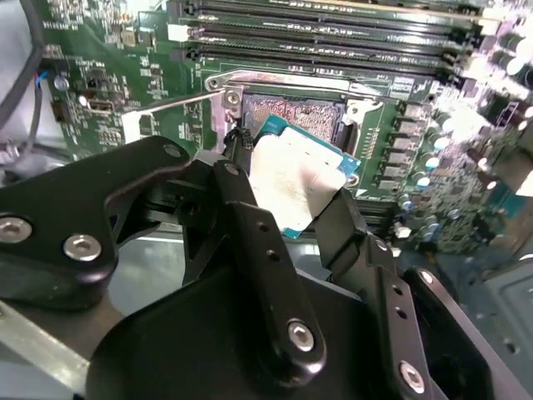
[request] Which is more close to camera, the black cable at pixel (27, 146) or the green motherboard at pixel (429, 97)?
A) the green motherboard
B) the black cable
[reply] B) the black cable
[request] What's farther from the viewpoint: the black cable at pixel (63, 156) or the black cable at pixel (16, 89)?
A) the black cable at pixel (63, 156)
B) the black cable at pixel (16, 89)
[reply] A) the black cable at pixel (63, 156)
